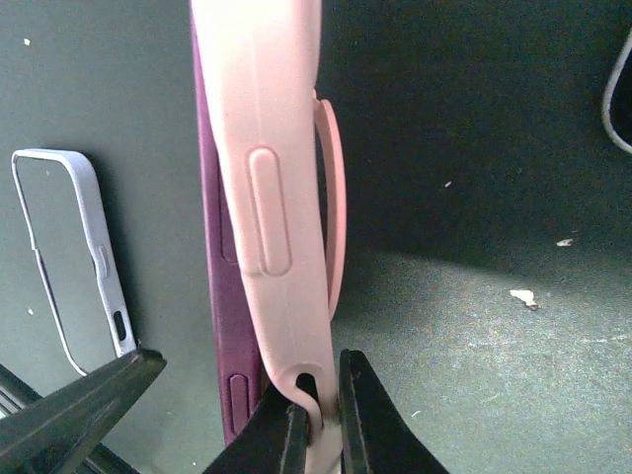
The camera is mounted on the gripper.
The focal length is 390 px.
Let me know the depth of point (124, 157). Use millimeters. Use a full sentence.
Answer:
Relative to the camera, point (124, 157) sits at a depth of 182 mm.
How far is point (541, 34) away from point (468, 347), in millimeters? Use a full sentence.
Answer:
Between point (541, 34) and point (468, 347), the distance is 85 mm.
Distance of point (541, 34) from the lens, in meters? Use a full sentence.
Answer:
The z-distance from the camera to point (541, 34) is 0.084 m.
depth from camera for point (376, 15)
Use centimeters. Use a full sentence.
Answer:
Point (376, 15) sits 10.2 cm from the camera.
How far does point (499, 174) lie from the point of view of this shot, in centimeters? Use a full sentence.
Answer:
Point (499, 174) appears at a camera distance of 9.8 cm.
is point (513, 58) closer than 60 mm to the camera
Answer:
nope
